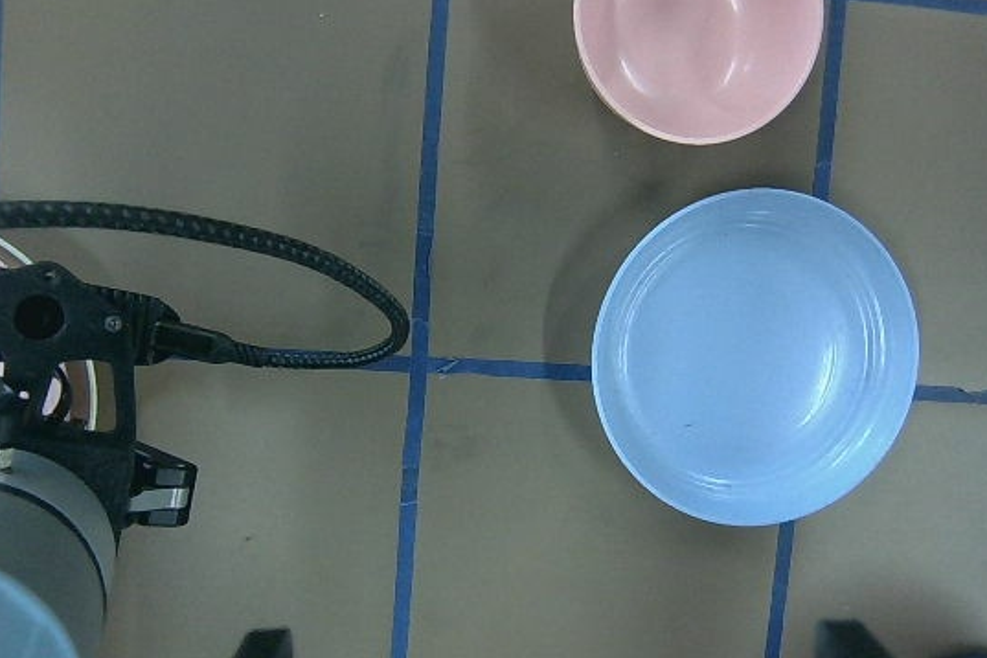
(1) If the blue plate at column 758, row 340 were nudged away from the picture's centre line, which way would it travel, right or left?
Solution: right
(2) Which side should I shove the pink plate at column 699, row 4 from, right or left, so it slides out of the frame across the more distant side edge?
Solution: right
